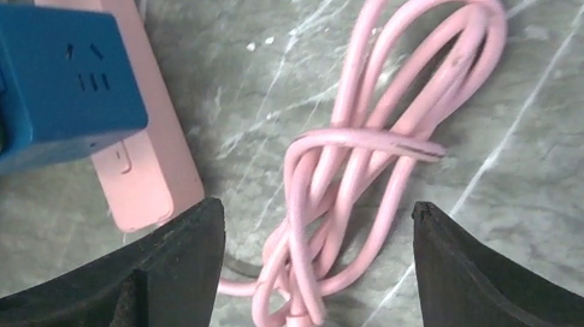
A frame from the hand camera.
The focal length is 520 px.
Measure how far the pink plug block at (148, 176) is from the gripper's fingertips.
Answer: about 138 millimetres
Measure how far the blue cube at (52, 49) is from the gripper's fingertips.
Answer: about 142 millimetres
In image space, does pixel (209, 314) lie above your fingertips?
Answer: no
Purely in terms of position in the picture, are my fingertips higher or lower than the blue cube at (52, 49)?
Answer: lower
